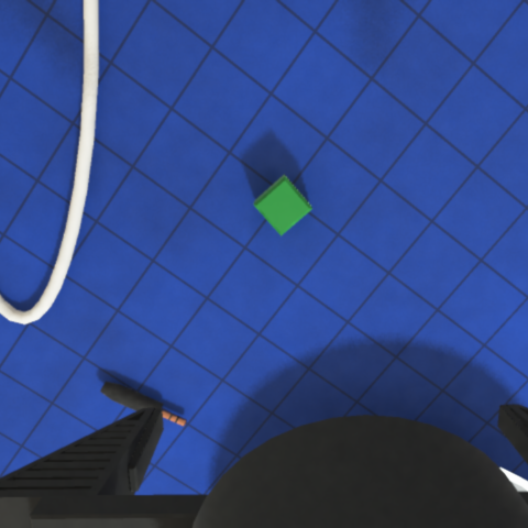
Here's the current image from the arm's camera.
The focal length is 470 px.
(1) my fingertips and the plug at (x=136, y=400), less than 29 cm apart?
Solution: yes
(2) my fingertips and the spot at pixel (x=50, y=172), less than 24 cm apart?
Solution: yes
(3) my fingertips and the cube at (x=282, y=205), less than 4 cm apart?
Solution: no
